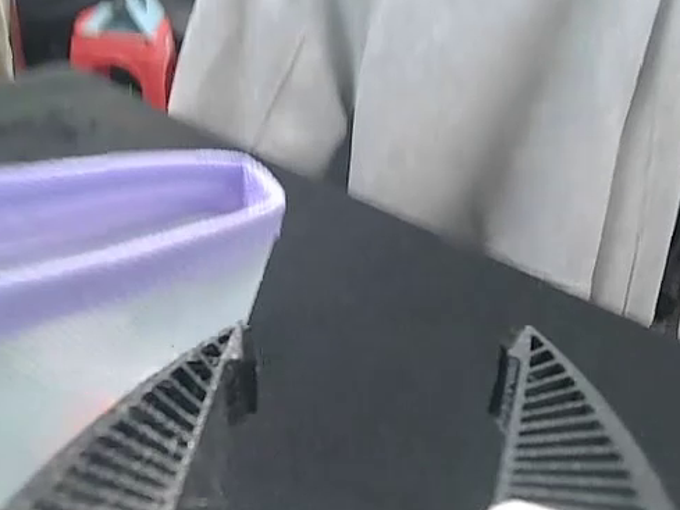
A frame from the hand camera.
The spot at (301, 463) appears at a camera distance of 34.3 centimetres.
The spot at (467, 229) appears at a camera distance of 67.4 centimetres.
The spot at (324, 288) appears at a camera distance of 46.3 centimetres.
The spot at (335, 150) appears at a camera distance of 73.1 centimetres.
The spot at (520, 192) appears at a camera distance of 64.4 centimetres.
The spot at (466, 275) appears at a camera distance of 49.5 centimetres.
